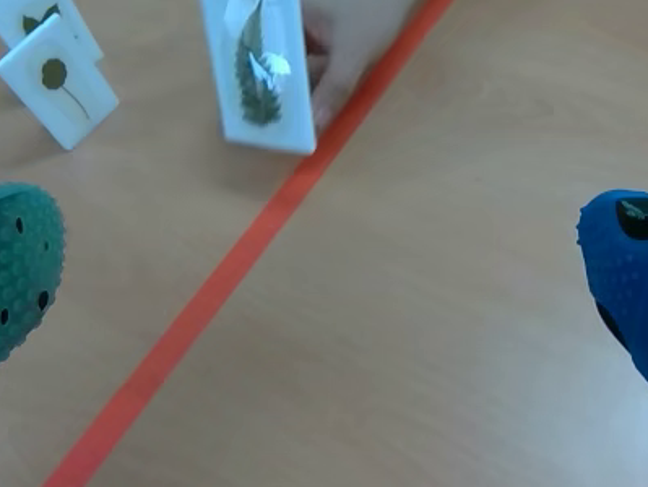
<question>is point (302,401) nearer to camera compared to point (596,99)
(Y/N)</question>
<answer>Y.</answer>
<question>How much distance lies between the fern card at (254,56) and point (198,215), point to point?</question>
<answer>118 millimetres.</answer>
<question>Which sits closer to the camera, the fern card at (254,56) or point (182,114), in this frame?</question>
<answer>The fern card at (254,56).</answer>
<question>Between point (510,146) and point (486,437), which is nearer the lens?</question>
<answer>Point (486,437).</answer>
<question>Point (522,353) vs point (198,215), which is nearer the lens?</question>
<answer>Point (522,353).</answer>
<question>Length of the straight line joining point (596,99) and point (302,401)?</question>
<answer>284 millimetres.</answer>
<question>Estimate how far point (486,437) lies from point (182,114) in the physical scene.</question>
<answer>328 millimetres.</answer>
